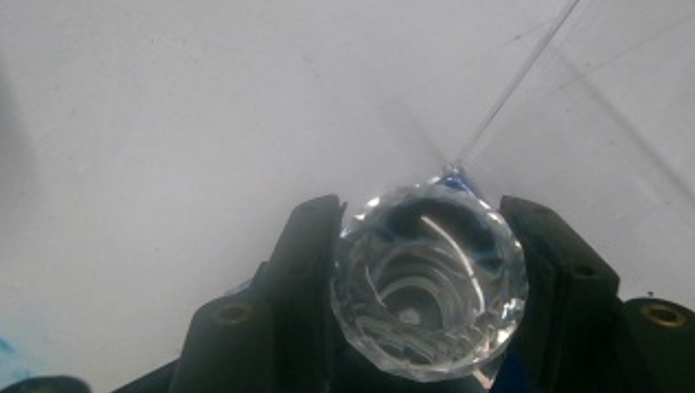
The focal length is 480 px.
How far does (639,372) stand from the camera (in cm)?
5.8

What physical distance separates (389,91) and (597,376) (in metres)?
0.14

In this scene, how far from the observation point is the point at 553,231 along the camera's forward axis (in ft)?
0.28

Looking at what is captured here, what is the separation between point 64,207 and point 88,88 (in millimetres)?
52

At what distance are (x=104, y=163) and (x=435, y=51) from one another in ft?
0.45

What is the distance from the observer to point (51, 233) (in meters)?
0.17

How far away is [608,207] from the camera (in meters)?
0.17

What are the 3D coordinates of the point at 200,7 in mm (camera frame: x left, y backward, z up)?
(63, -216, 81)

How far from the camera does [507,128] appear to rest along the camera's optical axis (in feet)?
0.60

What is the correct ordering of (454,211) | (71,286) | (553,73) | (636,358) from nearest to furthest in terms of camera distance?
1. (636,358)
2. (454,211)
3. (71,286)
4. (553,73)

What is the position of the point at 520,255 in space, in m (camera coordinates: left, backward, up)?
(-0.032, -0.085, -0.011)

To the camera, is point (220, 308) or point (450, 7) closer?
point (220, 308)

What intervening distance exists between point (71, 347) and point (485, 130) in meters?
0.16

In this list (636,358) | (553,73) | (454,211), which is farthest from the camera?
(553,73)

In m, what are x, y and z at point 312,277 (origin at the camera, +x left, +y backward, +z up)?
(0.006, -0.078, -0.013)

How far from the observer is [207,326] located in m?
0.07

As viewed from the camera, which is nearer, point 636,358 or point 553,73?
point 636,358

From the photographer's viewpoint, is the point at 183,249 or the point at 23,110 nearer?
the point at 183,249

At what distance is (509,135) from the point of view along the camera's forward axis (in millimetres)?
181

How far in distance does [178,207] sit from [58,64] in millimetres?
87

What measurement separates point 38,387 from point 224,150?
0.13 meters

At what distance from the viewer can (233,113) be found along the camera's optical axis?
0.19m

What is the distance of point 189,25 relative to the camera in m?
0.21
